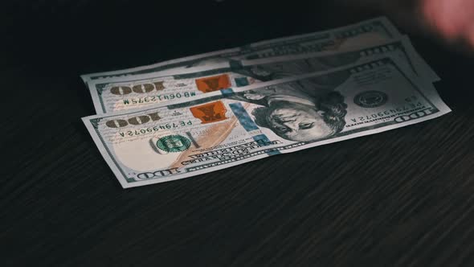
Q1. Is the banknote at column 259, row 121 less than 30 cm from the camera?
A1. No

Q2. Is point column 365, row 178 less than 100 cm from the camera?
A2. Yes

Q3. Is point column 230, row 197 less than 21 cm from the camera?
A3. No

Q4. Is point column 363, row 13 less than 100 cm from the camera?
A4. Yes

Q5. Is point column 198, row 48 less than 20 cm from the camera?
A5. No

